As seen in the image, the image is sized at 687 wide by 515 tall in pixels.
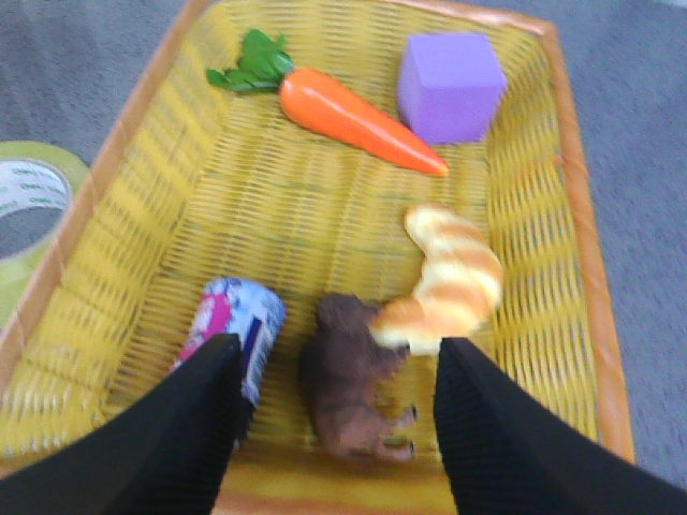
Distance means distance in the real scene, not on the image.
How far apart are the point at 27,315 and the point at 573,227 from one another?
292mm

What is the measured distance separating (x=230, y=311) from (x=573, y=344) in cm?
18.0

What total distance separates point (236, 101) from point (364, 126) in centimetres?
10.9

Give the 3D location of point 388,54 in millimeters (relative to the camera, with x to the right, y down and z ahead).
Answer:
(41, -162, 449)

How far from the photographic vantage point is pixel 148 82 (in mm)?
341

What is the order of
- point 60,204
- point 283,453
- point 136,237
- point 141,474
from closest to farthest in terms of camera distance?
point 141,474, point 283,453, point 136,237, point 60,204

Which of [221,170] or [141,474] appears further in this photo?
[221,170]

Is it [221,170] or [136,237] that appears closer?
[136,237]

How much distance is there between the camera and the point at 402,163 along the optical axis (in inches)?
15.65

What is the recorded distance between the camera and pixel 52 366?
0.252 meters

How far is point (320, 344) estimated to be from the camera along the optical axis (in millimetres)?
290

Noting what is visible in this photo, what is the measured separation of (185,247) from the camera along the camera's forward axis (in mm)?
349

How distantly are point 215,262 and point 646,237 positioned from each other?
0.316m

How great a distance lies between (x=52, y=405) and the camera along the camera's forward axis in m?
0.248

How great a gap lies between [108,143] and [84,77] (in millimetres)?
181

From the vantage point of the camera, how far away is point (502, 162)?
401 mm

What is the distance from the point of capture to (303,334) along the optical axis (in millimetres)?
322

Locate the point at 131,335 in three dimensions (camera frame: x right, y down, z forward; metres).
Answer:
(-0.119, 0.052, 0.304)

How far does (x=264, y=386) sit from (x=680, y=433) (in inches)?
9.79

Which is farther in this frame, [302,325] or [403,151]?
[403,151]

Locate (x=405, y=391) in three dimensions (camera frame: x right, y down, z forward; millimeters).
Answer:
(37, 84, 305)

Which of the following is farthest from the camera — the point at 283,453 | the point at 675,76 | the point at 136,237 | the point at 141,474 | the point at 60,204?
the point at 675,76

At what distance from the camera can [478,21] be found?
1.402 ft
